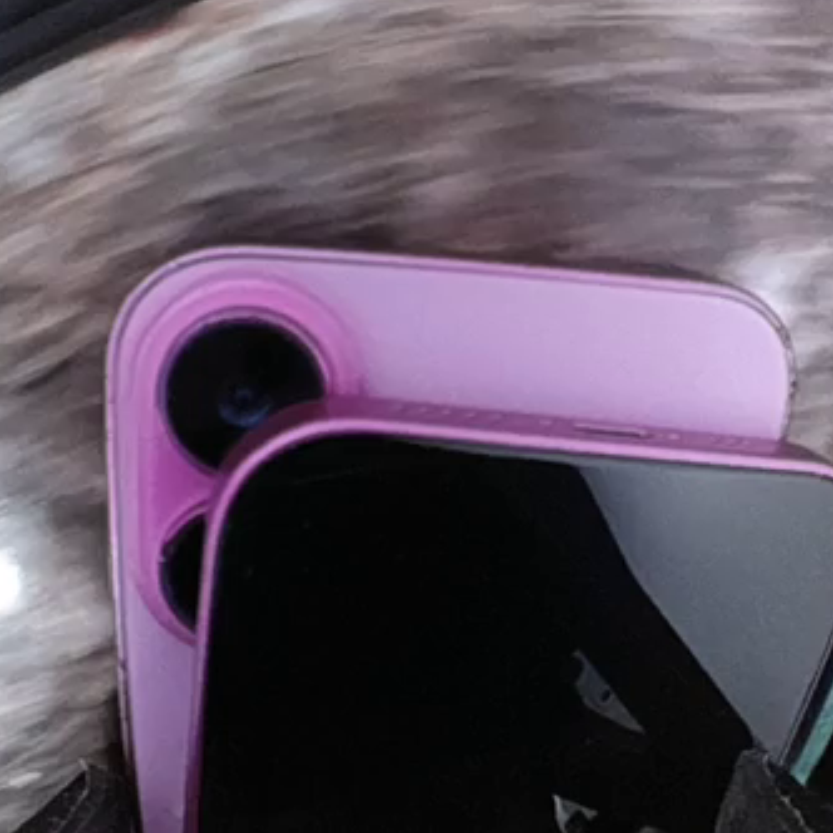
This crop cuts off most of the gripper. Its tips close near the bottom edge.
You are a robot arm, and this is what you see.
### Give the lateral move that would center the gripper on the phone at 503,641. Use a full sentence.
The sideways correction needed to align the end effector with the phone at 503,641 is 7 millimetres to the right.

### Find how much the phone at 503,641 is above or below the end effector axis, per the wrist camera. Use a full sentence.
Looking through the wrist camera, the vertical separation between the gripper's forward line and the phone at 503,641 is 30 millimetres up.

